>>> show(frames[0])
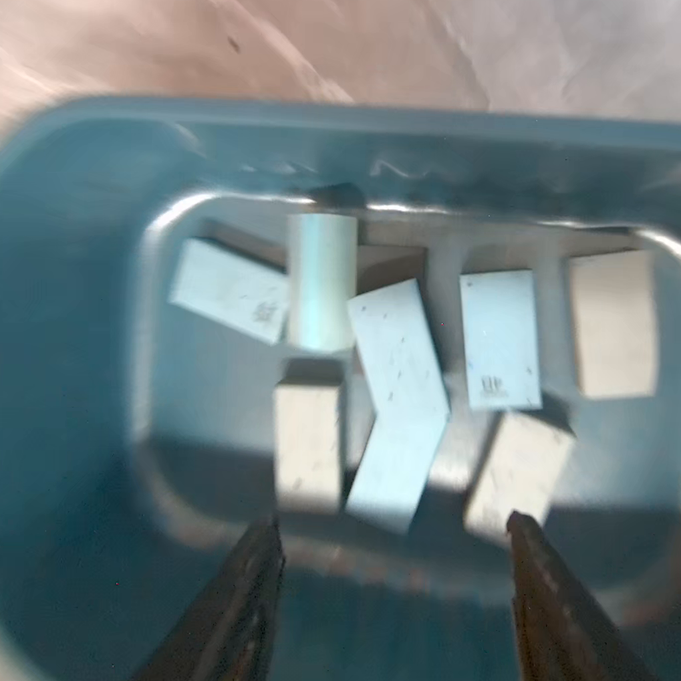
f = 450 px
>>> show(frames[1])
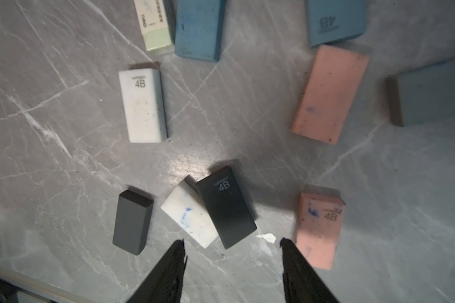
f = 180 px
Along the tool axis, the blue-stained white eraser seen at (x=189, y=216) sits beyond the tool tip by 0.033 meters.
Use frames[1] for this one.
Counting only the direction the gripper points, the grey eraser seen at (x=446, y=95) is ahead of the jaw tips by 0.026 meters.
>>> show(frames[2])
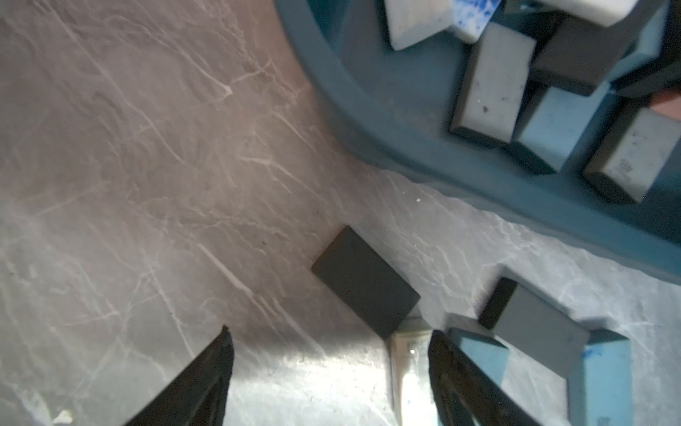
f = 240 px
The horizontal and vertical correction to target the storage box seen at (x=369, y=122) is 0.007 meters to the right and 0.081 meters up.
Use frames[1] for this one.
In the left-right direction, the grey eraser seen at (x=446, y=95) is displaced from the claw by 0.101 meters to the right.
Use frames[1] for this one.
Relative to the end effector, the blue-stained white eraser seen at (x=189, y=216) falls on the left.
